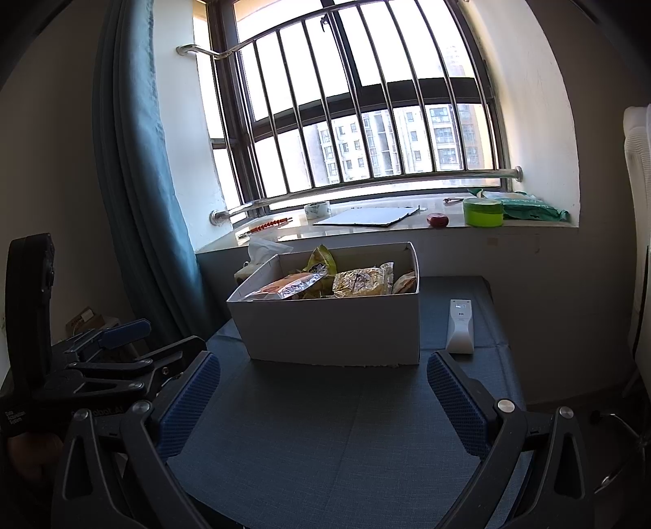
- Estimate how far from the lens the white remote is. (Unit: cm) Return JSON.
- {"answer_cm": 34.2}
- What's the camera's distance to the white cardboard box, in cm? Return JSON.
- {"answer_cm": 33.7}
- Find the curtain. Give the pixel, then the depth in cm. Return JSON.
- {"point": [138, 183], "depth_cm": 56.6}
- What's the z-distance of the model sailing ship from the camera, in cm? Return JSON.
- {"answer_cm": null}
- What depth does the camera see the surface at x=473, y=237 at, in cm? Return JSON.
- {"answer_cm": 48.6}
